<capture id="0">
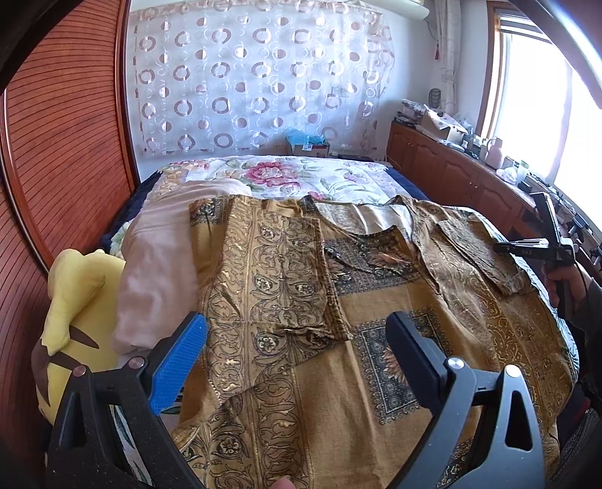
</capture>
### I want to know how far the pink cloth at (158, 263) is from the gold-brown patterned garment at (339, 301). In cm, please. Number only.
19.4

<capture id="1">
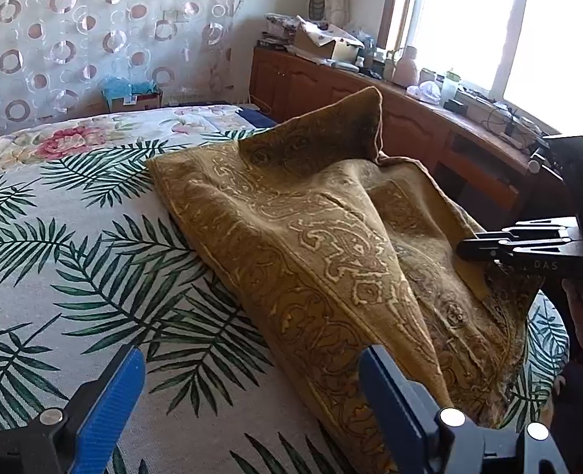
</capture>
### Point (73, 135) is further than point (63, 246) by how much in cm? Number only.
76.2

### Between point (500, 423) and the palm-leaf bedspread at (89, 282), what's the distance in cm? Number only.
30.2

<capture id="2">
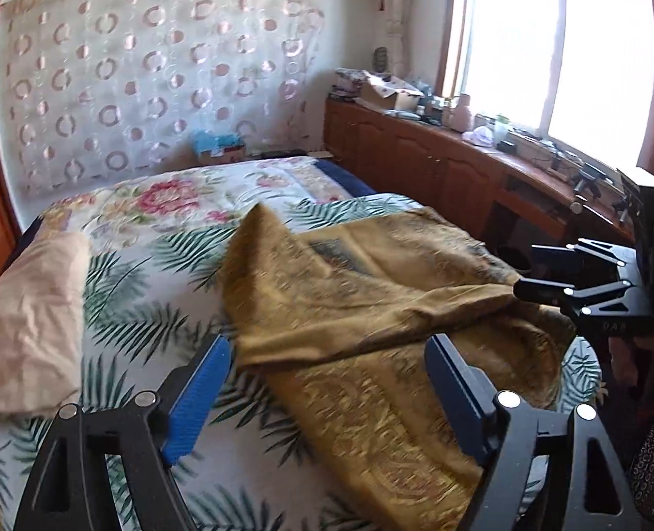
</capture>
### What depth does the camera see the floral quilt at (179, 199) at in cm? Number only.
102.8

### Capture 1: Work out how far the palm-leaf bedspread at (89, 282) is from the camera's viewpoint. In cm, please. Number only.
19.4

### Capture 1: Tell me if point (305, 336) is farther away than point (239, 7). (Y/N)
N

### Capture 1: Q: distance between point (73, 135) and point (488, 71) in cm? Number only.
191.7

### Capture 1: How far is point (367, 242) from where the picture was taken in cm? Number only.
19.0

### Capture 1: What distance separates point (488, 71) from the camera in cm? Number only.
134.0

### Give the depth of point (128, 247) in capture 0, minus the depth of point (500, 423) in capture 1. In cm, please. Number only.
8.3

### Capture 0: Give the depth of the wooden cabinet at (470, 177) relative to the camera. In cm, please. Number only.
115.4

